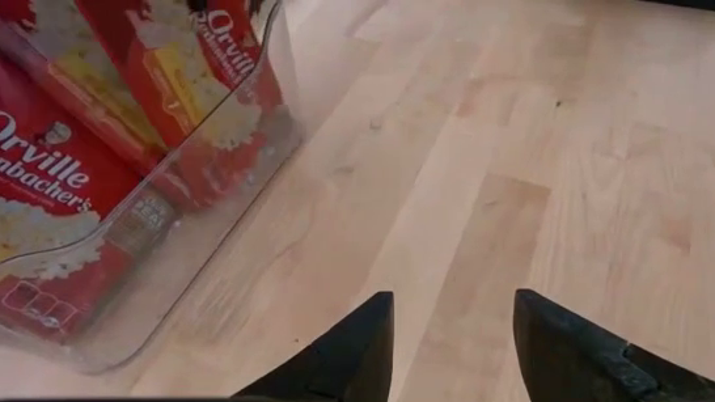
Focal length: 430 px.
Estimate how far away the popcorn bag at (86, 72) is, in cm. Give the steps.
Real size ~ 3.8 cm
Edges: (59, 103), (105, 53)
Apparent size = sqrt((105 - 59)**2 + (103 - 53)**2) = 68 px
Depth = focal length * real size / apparent size = 430 * 3.8 / 68 = 24.0 cm
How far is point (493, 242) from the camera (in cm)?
27.7
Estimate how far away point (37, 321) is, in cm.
22.8
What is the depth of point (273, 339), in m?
0.24
